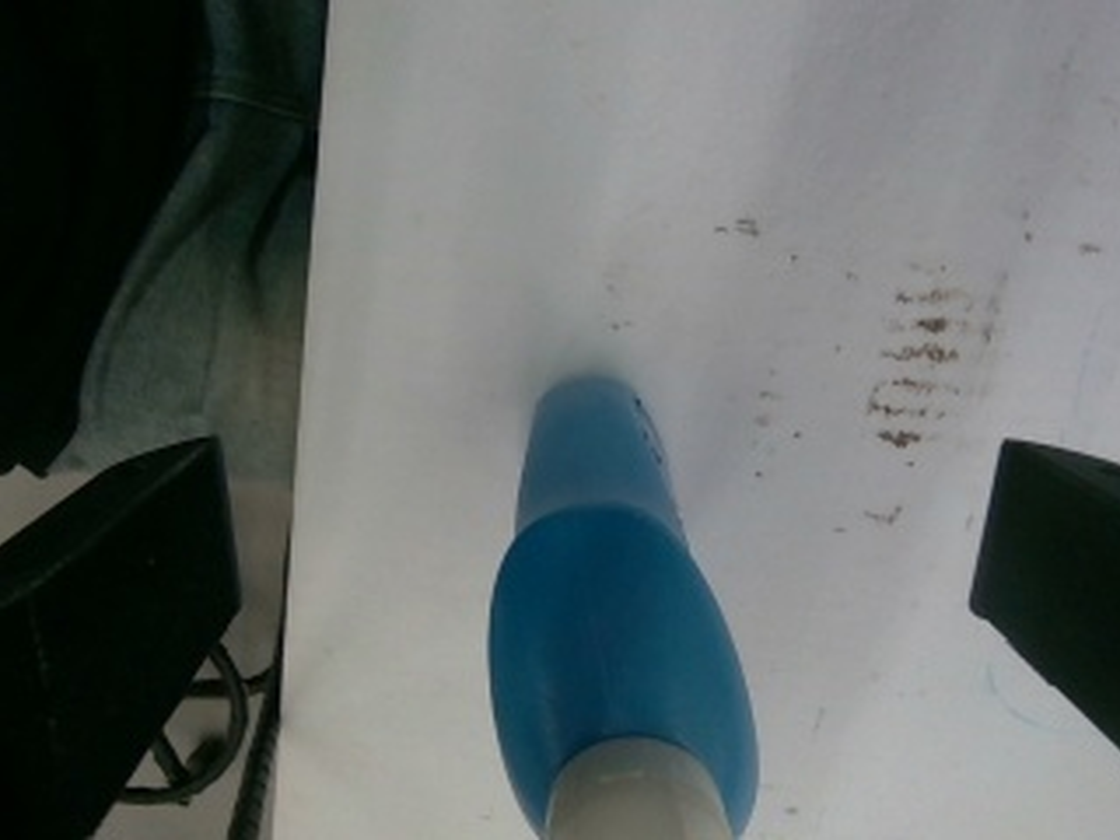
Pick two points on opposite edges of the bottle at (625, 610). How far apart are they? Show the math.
Actual span: about 4.5 cm
Edges: (490, 633), (711, 597)
Apparent span = sqrt((711 - 490)^2 + (633 - 597)^2) = 224 px
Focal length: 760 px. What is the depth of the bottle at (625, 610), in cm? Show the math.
Distance = focal length * actual span / apparent span = 760 * 4.5 / 224 = 15.3 cm
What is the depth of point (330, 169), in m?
0.286
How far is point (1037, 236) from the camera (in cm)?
27.8
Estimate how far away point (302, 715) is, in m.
0.341
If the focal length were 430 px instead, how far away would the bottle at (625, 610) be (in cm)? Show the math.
Distance = focal length * actual span / apparent span = 430 * 4.5 / 224 = 8.6 cm
